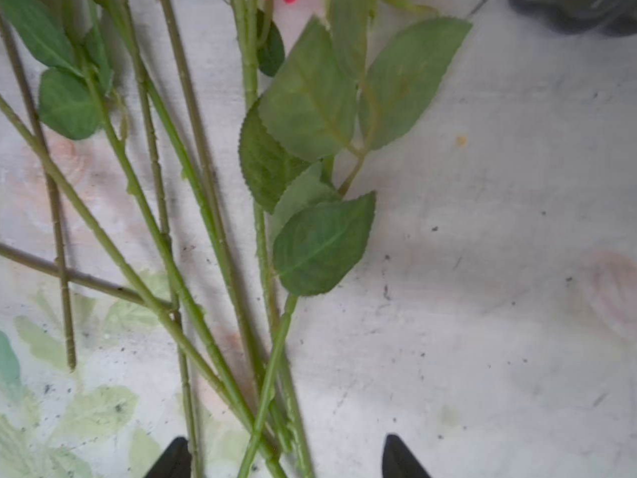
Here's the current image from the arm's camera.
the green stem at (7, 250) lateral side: Left
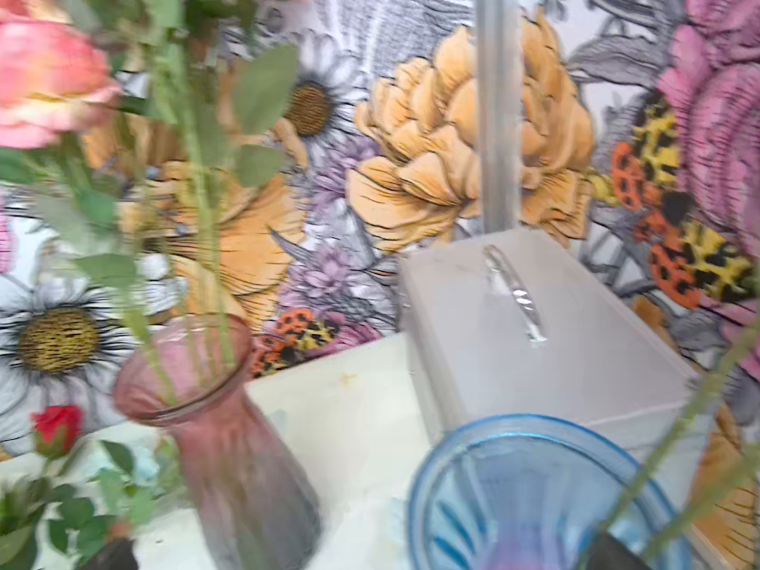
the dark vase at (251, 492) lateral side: Left
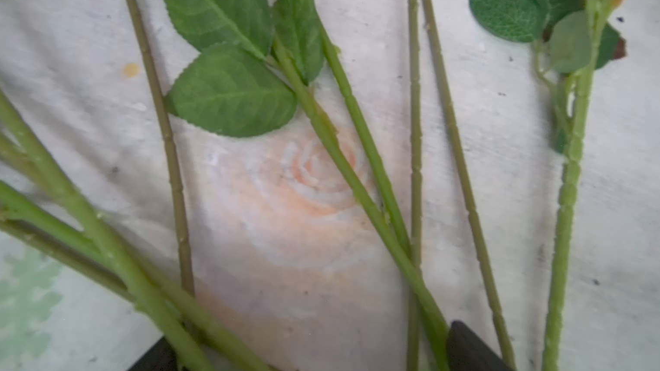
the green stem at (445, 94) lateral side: Right
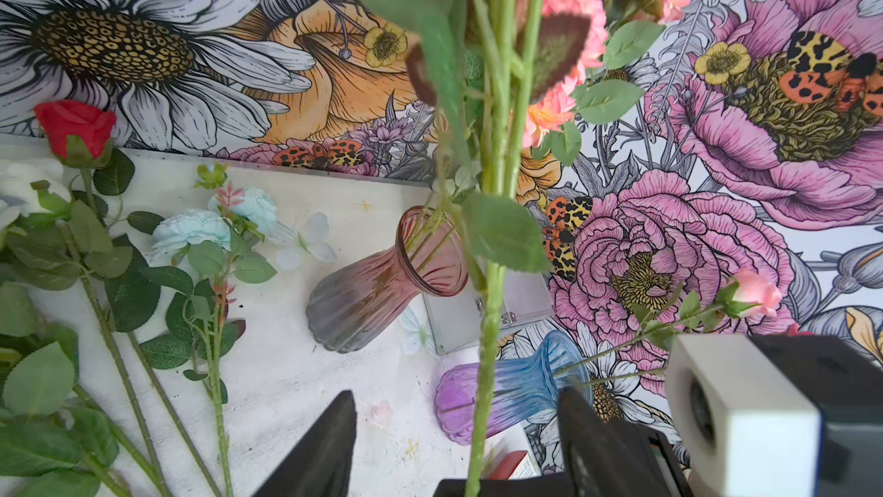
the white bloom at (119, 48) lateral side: Left
